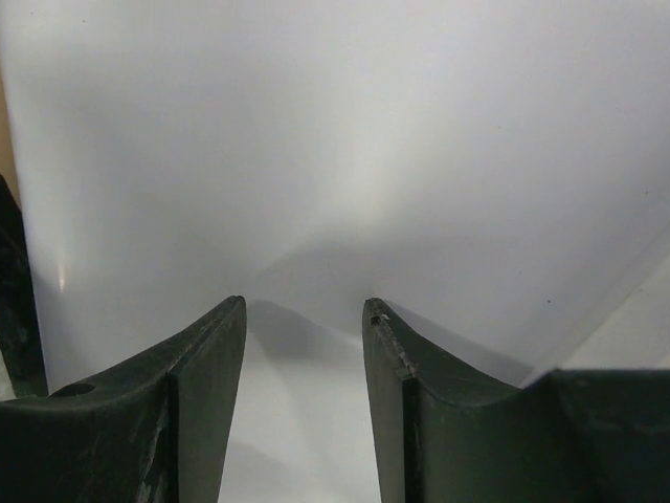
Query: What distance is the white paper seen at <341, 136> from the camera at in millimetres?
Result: From the look of it, the white paper seen at <341, 136> is 135 millimeters from the camera.
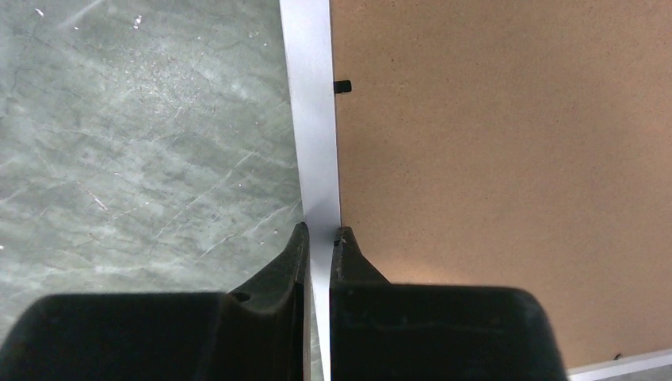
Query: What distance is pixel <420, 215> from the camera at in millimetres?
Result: From the look of it, pixel <420, 215> is 173 millimeters from the camera.
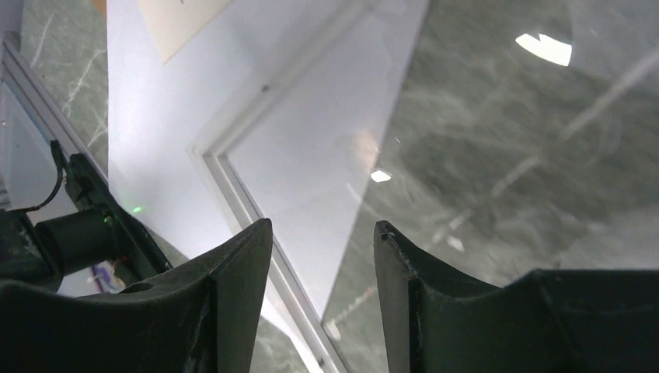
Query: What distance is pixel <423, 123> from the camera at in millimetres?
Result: From the look of it, pixel <423, 123> is 187 millimeters from the camera.
